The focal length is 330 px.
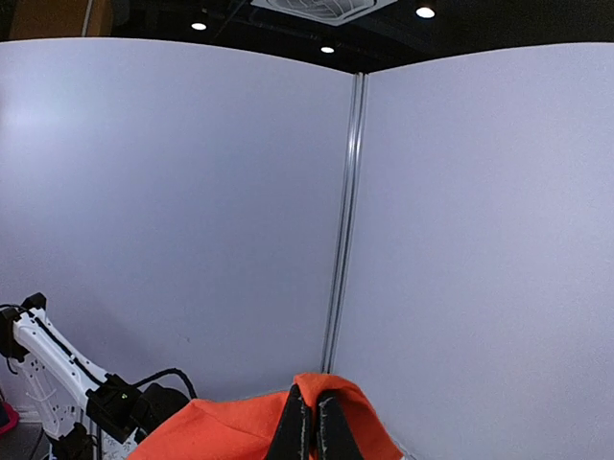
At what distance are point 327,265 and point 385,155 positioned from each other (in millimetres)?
354

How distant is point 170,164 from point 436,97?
0.604 metres

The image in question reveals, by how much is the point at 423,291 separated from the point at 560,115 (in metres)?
0.460

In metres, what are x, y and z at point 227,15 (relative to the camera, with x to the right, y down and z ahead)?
(-0.760, -1.993, 2.563)

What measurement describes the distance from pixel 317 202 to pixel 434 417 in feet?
2.038

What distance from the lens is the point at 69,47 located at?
0.494 meters

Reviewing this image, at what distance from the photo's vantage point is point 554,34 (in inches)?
59.78

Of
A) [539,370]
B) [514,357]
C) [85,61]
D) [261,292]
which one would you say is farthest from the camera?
[261,292]

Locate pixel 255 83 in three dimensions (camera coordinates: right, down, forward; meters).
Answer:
(-0.127, -0.344, 0.722)

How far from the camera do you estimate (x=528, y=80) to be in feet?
1.471

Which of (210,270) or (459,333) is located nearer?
(459,333)

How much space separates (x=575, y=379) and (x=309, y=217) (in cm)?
72.1

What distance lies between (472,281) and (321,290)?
0.477m

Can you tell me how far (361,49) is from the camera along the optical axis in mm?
2931

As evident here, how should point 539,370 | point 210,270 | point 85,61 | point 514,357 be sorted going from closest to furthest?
point 539,370, point 514,357, point 85,61, point 210,270

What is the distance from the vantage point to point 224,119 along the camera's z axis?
0.708 metres

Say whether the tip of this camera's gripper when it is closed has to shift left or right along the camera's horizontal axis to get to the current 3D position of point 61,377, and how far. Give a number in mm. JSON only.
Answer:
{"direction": "left", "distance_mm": 372}

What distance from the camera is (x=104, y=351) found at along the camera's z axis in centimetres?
67.1

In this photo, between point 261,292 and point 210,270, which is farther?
point 261,292

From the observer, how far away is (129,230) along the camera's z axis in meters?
0.658

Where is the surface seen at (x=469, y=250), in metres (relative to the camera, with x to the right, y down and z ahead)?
(0.312, 0.044, 0.584)

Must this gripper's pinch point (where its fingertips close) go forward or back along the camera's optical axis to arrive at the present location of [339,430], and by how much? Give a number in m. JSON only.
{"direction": "back", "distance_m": 0.027}

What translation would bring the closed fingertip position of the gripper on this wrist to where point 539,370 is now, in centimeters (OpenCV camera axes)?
(39.7, 19.3, 33.7)

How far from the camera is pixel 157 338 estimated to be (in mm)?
740

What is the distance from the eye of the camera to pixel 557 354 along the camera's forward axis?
404 mm

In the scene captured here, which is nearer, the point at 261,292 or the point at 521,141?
the point at 521,141

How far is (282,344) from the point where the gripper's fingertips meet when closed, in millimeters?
888
